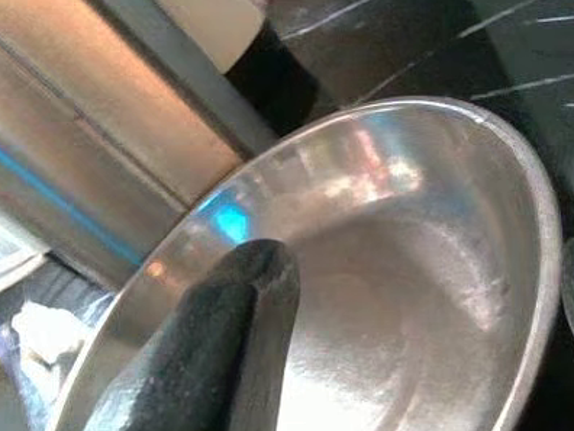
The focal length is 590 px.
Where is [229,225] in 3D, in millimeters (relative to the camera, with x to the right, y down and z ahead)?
(-23, 4, 235)

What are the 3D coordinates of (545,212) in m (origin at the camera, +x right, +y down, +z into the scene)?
(0.057, -0.001, 0.123)

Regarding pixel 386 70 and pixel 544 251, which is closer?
pixel 544 251

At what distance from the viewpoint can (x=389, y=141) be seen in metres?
0.195

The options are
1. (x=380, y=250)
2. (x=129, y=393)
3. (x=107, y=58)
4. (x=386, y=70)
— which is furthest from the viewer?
(x=386, y=70)

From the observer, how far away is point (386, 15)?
36.6cm

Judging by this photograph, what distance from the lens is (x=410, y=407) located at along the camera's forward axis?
15.5cm

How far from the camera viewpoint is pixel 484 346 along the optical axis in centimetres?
14.8

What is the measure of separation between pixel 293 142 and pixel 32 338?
0.196 meters

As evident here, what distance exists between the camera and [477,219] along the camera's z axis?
164mm

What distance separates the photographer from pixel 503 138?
0.484ft

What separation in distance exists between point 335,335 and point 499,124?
8.6 centimetres

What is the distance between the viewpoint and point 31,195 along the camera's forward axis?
0.239 meters

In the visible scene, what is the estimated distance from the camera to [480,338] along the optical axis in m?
0.150

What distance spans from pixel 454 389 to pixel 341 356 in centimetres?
4.5

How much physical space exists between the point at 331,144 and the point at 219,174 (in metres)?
0.071

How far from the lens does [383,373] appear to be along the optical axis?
16.8 cm

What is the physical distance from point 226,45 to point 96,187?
0.102 m

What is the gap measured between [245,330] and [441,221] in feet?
0.406

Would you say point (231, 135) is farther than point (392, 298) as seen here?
Yes

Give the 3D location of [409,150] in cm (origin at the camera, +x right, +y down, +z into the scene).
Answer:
(4.0, -2.2, 19.0)

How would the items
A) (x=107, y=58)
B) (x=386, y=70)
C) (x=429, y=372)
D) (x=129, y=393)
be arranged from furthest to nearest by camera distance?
(x=386, y=70)
(x=107, y=58)
(x=429, y=372)
(x=129, y=393)

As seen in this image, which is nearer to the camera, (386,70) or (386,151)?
(386,151)
